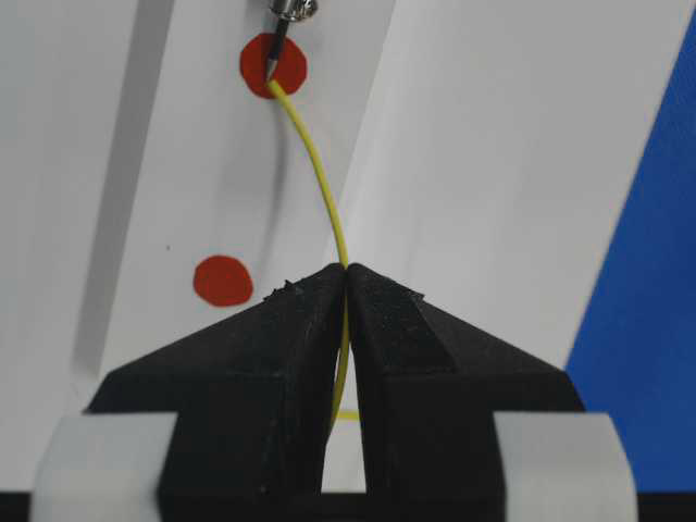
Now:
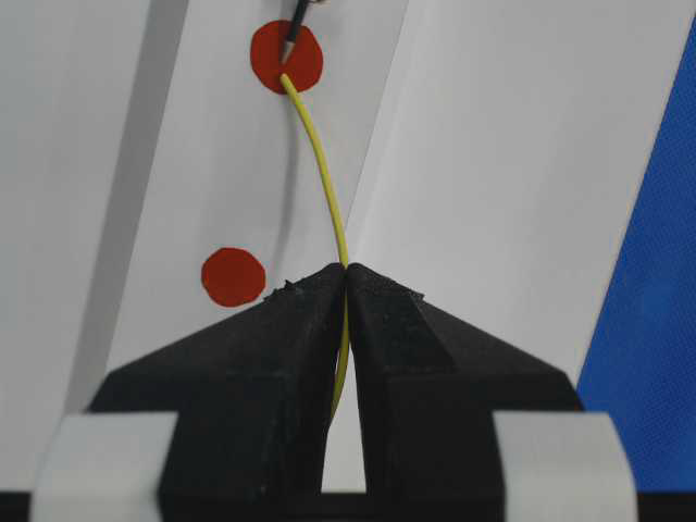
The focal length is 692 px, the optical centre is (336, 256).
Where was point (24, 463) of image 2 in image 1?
[57, 277]
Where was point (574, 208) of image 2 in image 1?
[622, 17]
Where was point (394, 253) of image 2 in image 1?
[434, 62]
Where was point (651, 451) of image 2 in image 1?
[688, 282]
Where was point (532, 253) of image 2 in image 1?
[577, 65]
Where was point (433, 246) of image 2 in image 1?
[475, 54]
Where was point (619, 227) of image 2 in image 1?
[667, 40]
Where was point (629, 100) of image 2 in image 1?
out of view
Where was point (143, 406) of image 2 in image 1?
on the gripper
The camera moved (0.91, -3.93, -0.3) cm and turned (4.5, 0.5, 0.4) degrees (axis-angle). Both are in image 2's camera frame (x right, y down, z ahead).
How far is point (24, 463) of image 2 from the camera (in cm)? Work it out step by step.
In image 1: (57, 277)
Lens distortion: small
Without the rotation = (57, 277) rotated by (-4.5, -0.5, -0.4) degrees = (49, 334)
Parallax in y = 334 - 463 = -129 px
Pixels from centre = 334 - 256 = 78 px
Depth = (focal length * move down - pixels from centre * move ahead) / parallax = (692 * (-3.93) - 78 * (-0.3)) / (-129) = (-2719.56 - (-23.4)) / (-129) = -2696.16 / (-129) = 20.9 cm
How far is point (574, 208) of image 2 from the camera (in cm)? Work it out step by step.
In image 1: (622, 17)
Lens distortion: small
Without the rotation = (622, 17) rotated by (-4.5, -0.5, -0.4) degrees = (607, 75)
Parallax in y = 75 - 208 = -133 px
Pixels from centre = 75 - 256 = -181 px
Depth = (focal length * move down - pixels from centre * move ahead) / parallax = (692 * (-3.93) - (-181) * (-0.3)) / (-133) = (-2719.56 - 54.3) / (-133) = -2773.86 / (-133) = 20.9 cm
